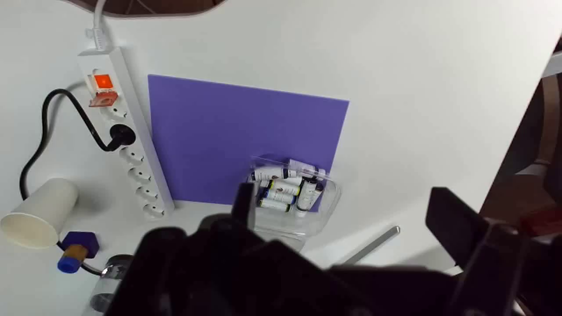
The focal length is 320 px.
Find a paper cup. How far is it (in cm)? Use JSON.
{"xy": [41, 213], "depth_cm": 54.0}
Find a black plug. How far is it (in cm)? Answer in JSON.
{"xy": [122, 134], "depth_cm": 51.0}
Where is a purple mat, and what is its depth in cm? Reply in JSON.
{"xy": [237, 127], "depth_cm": 56.9}
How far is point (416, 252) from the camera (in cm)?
79.8
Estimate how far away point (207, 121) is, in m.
0.559
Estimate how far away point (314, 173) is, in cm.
60.3
